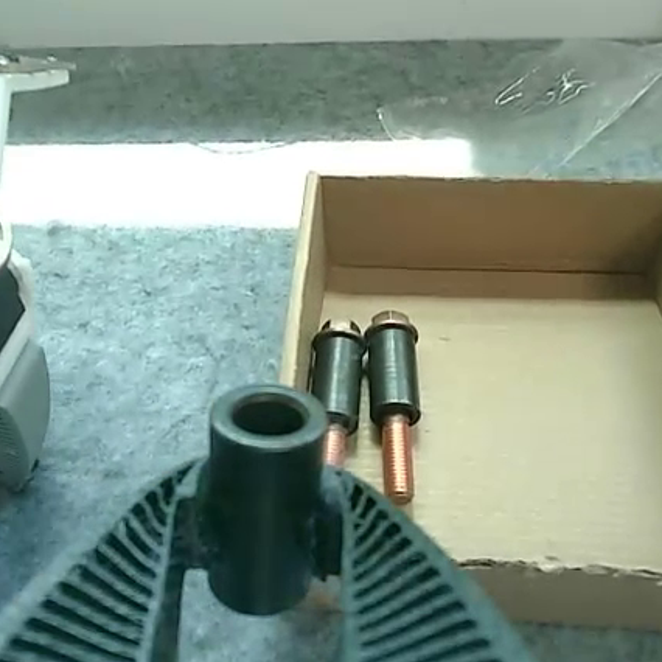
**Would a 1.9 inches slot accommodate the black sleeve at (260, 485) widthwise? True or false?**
true

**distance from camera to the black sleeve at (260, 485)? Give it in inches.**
4.0 inches

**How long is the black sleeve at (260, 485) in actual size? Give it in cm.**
3.7 centimetres

